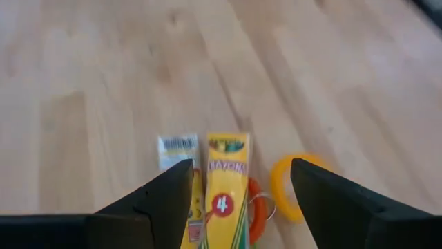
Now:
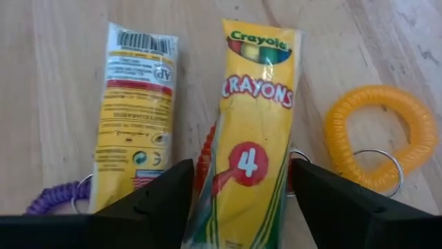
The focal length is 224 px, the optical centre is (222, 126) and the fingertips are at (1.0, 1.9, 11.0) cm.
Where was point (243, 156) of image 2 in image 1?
[219, 201]
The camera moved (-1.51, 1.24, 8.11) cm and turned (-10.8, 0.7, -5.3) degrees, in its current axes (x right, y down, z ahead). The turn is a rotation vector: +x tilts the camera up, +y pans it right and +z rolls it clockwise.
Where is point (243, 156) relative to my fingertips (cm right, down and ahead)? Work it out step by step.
Match in image 1: (219, 201)
Lens distortion: small
With the camera's turn undone = (219, 201) rotated by (10.8, -0.7, 5.3) degrees = (212, 156)
Shift in x = 212 − 243 = -31 px
Pixels from centre = 212 − 222 = -10 px
Depth = (focal length × move right − pixels from centre × move ahead) ÷ shift = (224 × (-1.51) − (-10) × 8.11) ÷ (-31) = (-338.24 − (-81.1)) ÷ (-31) = -257.14 ÷ (-31) = 8.3 cm
Right of the camera = (x − centre x) × depth ÷ focal length = (243 − 222) × 8.3 ÷ 224 = 0.8 cm
Down from the camera = (y − centre y) × depth ÷ focal length = (156 − 126) × 8.3 ÷ 224 = 1.1 cm
Offset = (right, down, depth) − fingertips = (0.8, 1.1, 8.3) − (1.0, 1.9, 11.0) = (-0.2, -0.8, -2.7) cm
If I closed now, would that point be between the fingertips? maybe
